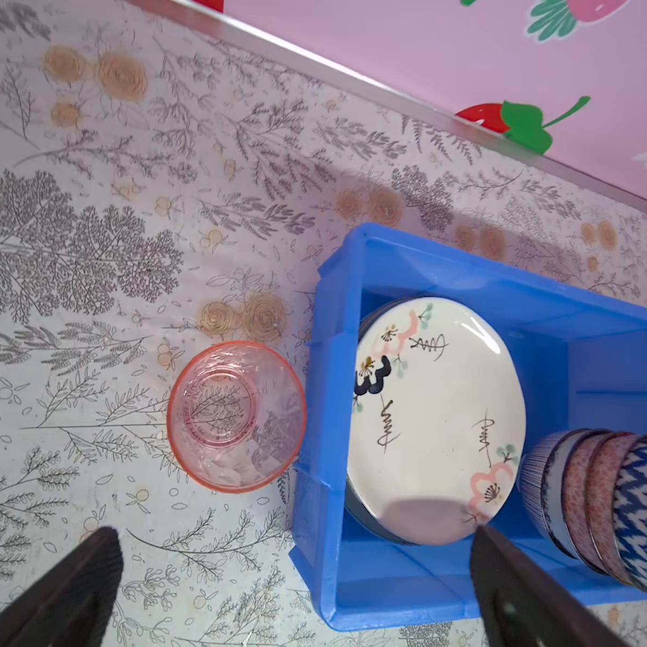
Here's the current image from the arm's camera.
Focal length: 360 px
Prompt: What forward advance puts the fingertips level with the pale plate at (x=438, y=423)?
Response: 20.4 centimeters

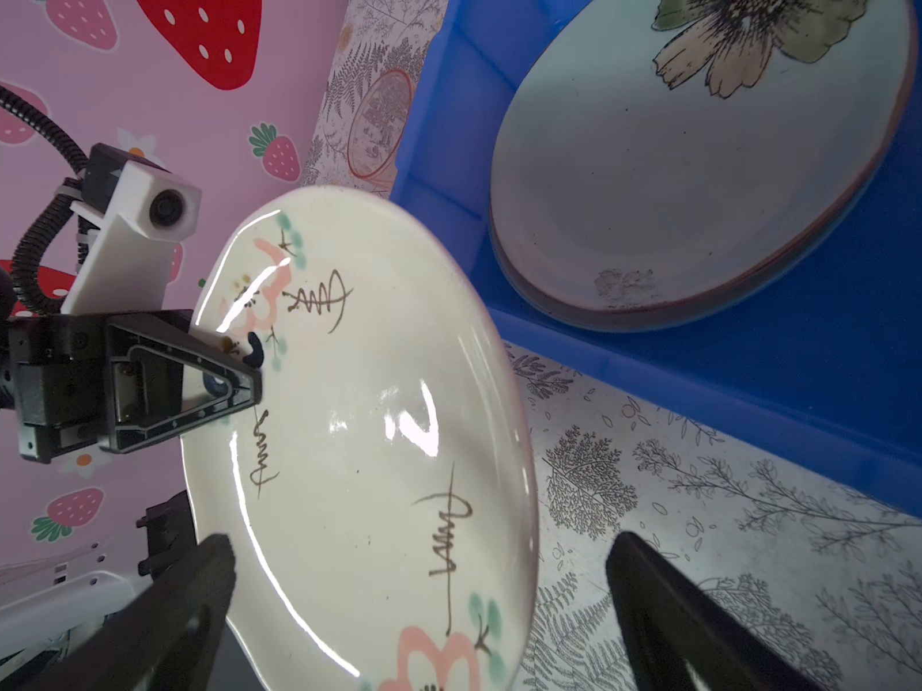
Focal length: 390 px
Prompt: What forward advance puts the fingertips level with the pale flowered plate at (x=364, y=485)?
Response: 5.4 centimeters

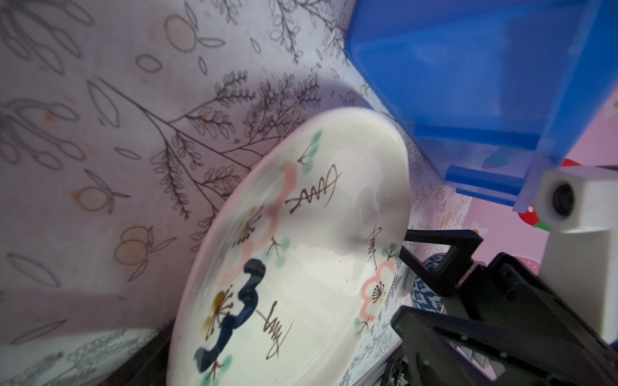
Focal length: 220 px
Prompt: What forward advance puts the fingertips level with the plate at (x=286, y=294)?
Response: 3.1 centimeters

